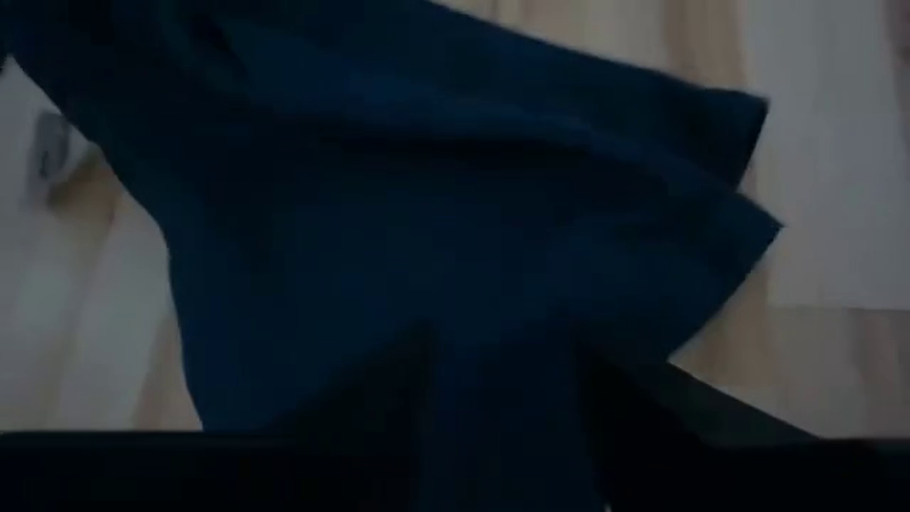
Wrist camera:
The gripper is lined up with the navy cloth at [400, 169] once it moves 3.4 centimetres to the left and 2.3 centimetres up.
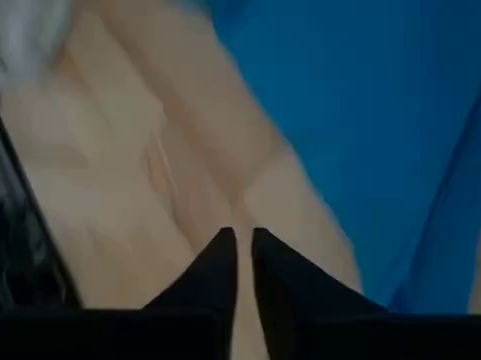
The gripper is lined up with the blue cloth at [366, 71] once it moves 5.5 centimetres to the right and 5.1 centimetres up.
